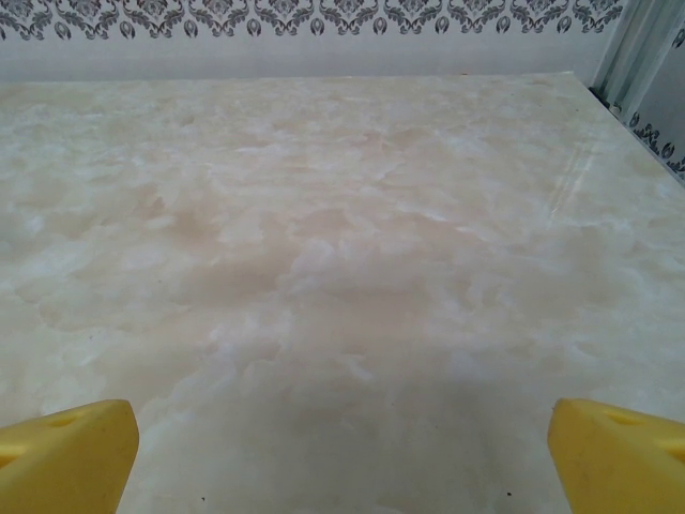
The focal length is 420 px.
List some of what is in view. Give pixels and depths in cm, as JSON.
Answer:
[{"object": "corner post", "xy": [642, 64], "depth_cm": 40.4}]

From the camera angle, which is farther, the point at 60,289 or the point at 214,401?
the point at 60,289

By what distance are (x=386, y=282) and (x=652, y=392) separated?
0.437ft

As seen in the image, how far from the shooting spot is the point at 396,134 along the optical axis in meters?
0.342

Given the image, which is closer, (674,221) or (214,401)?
(214,401)

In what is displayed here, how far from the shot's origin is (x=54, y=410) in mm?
183

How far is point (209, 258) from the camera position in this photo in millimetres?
247

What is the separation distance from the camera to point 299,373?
19.6cm

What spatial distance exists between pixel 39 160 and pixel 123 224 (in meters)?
0.117

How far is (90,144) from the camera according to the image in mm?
333

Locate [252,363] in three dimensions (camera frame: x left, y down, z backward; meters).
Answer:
(0.043, 0.048, -0.199)

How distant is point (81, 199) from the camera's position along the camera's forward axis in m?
0.284

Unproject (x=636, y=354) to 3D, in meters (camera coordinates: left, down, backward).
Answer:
(-0.142, 0.045, -0.202)

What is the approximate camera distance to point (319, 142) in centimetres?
33.3

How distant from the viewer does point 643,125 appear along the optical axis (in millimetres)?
413

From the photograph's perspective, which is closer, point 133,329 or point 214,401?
point 214,401

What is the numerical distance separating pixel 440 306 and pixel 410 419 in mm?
64

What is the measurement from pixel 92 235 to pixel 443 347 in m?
0.220
